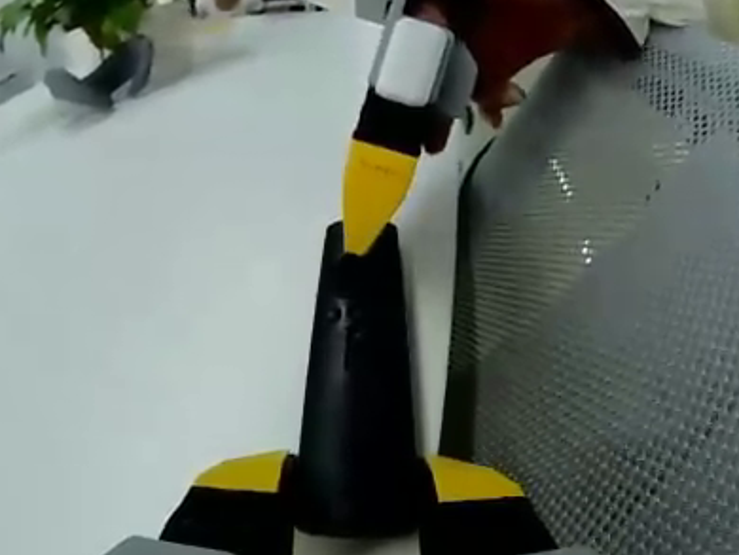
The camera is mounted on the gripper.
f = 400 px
Of point (662, 292) and point (148, 88), the camera is closer to point (662, 292).
Of the two, point (91, 398) and point (300, 288), the farther is point (300, 288).
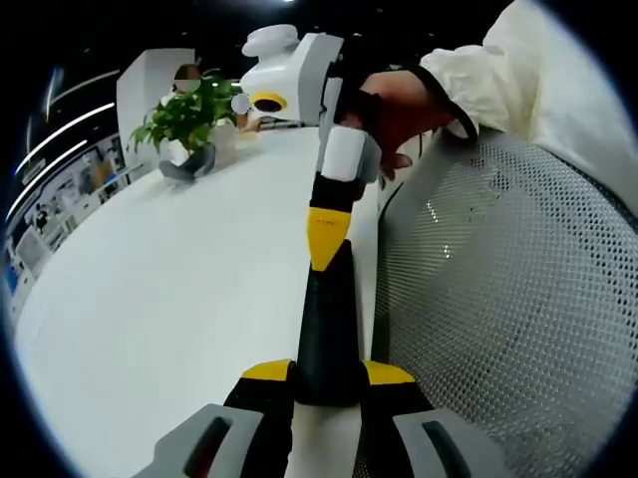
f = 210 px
Of point (424, 322) and point (196, 225), the camera is closer to point (424, 322).
Of the two, point (411, 88) and point (178, 132), the farther is point (178, 132).
